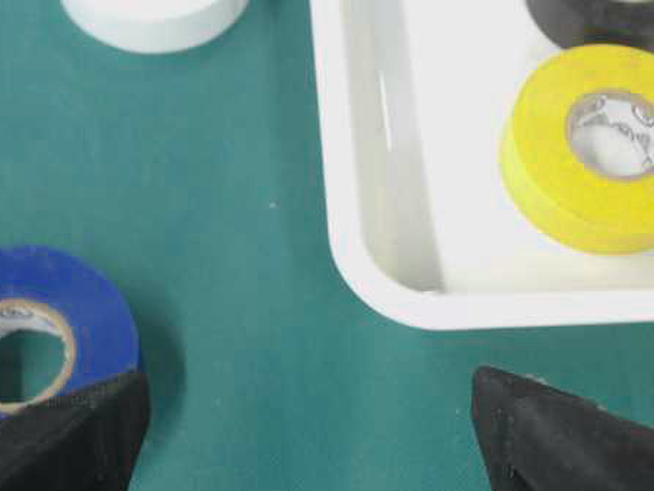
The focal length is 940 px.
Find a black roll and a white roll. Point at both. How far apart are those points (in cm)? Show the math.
Black roll: pixel (653, 25), depth ≈ 34.5 cm
White roll: pixel (131, 25), depth ≈ 33.9 cm
Offset across the image ≈ 19.0 cm
Depth offset = 34.5 − 33.9 = 0.6 cm
Total distance = √(offset across the image² + depth offset²) = √(19.0² + 0.6²) = 19.0 cm
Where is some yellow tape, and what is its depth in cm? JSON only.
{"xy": [595, 211], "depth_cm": 31.6}
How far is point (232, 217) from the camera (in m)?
0.328
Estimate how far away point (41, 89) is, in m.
0.342
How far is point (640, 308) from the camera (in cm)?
28.2
